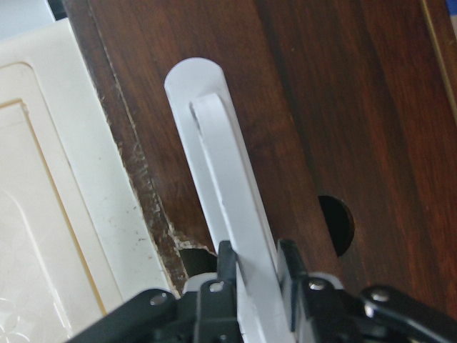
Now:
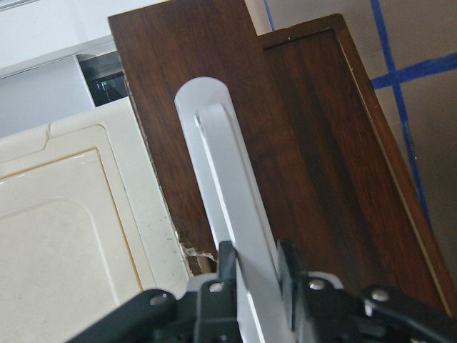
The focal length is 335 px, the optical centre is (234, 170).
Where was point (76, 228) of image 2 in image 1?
out of view
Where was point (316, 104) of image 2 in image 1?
[364, 36]
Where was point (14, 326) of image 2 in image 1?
out of view
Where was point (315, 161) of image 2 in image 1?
[357, 125]
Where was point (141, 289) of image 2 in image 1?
[103, 309]
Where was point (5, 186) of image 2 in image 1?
out of view
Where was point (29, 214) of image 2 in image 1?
out of view
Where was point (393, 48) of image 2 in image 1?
out of view
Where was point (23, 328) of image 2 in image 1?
out of view
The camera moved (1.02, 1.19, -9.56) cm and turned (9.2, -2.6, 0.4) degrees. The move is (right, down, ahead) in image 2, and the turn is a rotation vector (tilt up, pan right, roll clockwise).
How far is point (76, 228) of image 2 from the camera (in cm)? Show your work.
Same point in image 1: out of view, so can't triangulate
Depth ≈ 27.6 cm
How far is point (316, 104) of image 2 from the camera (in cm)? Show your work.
Same point in image 1: (364, 36)
Lens distortion: small
Corrected for the turn = (364, 36) rotated by (-9.2, 2.6, -0.4) degrees = (374, 92)
Parallax in x = 374 - 316 = 58 px
Pixels from centre = 374 - 234 = 140 px
Depth = (focal length · move right - pixels from centre · move ahead) / parallax = (335 · 1.02 - 140 · (-9.56)) / 58 = (341.7 - (-1338.4)) / 58 = 1680.1 / 58 = 29.0 cm
